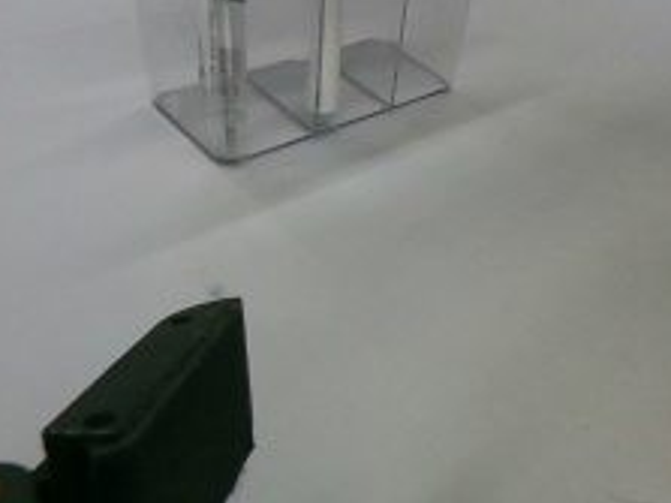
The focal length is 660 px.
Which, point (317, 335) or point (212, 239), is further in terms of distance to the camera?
point (212, 239)

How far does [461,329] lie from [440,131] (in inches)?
4.63

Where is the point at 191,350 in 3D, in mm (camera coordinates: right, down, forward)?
(-17, 12, 83)

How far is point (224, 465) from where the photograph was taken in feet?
0.286

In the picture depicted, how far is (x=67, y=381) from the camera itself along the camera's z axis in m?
0.182

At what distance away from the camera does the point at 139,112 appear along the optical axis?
282mm

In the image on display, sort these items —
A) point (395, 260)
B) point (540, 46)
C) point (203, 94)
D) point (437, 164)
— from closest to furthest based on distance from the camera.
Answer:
point (395, 260) < point (203, 94) < point (437, 164) < point (540, 46)

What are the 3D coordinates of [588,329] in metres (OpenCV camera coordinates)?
(0.083, 0.026, 0.205)

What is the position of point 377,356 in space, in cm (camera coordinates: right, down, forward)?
(1.3, 3.1, 19.3)

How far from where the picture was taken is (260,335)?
197 millimetres

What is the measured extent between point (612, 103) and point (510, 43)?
0.072 metres

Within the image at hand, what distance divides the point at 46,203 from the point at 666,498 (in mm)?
214

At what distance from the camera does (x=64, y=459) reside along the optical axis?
6.7 cm

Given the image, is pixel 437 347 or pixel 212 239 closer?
pixel 437 347

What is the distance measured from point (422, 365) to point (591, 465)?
55 mm

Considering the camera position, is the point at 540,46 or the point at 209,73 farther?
the point at 540,46

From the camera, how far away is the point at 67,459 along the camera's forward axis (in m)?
0.067

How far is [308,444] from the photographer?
0.558ft

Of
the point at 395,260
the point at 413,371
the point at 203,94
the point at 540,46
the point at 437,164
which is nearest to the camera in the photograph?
the point at 413,371

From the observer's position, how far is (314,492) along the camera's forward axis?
16.0cm

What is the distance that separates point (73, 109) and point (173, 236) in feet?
0.287

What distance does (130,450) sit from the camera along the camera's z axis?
0.066 m

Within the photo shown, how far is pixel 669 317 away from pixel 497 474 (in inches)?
3.66
